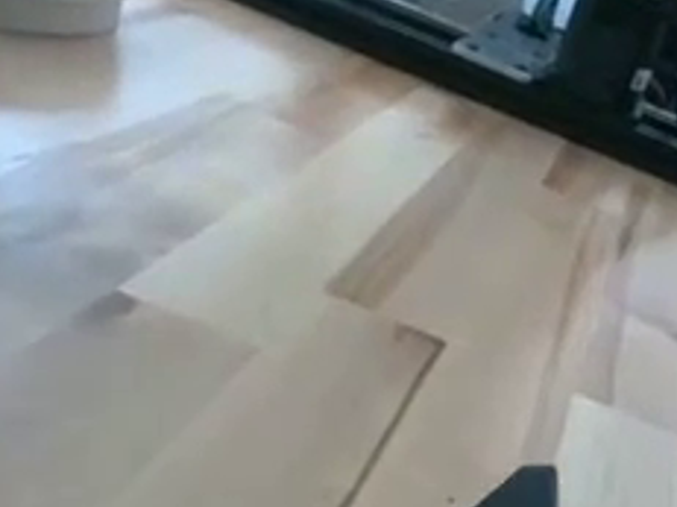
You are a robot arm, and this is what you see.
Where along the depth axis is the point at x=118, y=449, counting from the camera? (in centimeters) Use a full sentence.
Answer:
The point at x=118, y=449 sits 22.5cm from the camera.
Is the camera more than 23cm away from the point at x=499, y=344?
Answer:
yes
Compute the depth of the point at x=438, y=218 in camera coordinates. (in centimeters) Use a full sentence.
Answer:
The camera is separated from the point at x=438, y=218 by 39.1cm.
